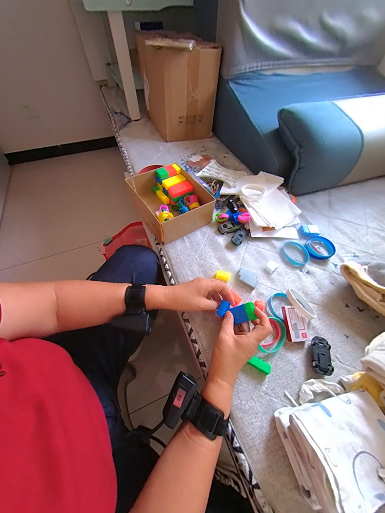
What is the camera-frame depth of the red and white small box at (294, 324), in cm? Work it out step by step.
Edge pixels: (291, 305), (298, 342)
Real size across the view ≈ 7.6 cm
Size in the image = √((298 - 291)² + (342 - 305)²) = 38 px
Focal length ≈ 190 px
Distance = focal length · real size / size in the image = 190 · 7.6 / 38 = 38.0 cm
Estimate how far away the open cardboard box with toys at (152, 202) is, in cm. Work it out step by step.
Edge pixels: (146, 171), (180, 238)
Real size across the view ≈ 21.6 cm
Size in the image = √((180 - 146)² + (238 - 171)²) = 75 px
Distance = focal length · real size / size in the image = 190 · 21.6 / 75 = 54.7 cm
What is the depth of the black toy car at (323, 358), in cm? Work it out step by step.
Edge pixels: (320, 337), (323, 375)
Real size across the view ≈ 7.3 cm
Size in the image = √((323 - 320)² + (375 - 337)²) = 38 px
Distance = focal length · real size / size in the image = 190 · 7.3 / 38 = 36.5 cm
